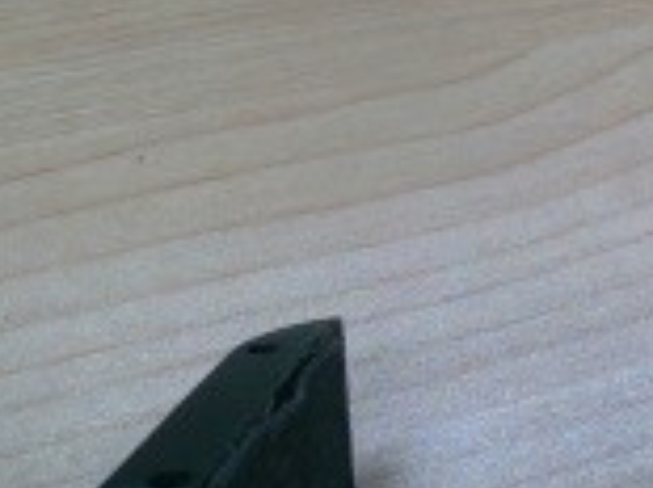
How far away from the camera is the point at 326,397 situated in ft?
0.283

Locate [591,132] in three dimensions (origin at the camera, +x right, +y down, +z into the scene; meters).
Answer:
(0.039, -0.017, 0.134)

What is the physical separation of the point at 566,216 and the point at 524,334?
0.78 inches

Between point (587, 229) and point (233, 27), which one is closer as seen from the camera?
point (587, 229)

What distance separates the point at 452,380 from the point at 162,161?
2.24 inches

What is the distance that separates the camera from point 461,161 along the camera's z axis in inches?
5.32

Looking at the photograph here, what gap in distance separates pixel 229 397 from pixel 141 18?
100 mm

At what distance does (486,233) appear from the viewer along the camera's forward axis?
127mm

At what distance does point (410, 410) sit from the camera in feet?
0.377

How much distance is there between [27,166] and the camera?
0.491 ft

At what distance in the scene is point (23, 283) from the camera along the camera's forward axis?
13.7 cm

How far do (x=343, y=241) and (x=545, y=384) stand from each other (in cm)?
3.6

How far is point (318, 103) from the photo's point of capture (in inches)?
5.78

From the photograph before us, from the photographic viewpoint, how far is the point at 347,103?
0.478 ft

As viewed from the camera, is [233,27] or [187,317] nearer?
[187,317]

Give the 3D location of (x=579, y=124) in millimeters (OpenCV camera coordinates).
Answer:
(38, -18, 135)

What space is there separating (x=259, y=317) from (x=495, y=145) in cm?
4.2

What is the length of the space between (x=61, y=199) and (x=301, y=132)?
0.115 ft

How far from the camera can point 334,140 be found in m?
0.142

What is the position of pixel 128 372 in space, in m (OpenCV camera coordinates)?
(-0.025, 0.017, 0.126)
